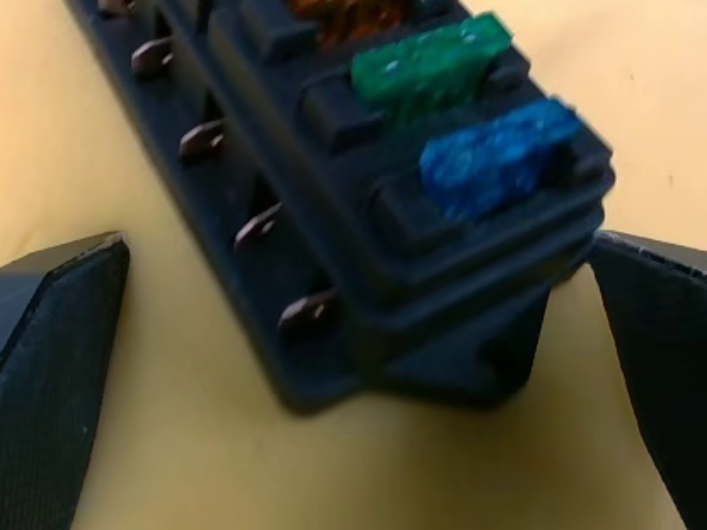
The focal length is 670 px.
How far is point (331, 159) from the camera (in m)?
0.082
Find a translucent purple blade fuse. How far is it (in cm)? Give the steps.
Pixel: (486, 167)
Endpoints: (489, 122), (519, 200)
Size in pixels = √((519 − 489)² + (200 − 122)²) = 84 px
Real size ≈ 1.0 cm
Depth = focal length × real size / size in pixels = 670 × 1.0 / 84 = 8.0 cm
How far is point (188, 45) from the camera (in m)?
0.098
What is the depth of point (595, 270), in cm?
9.5
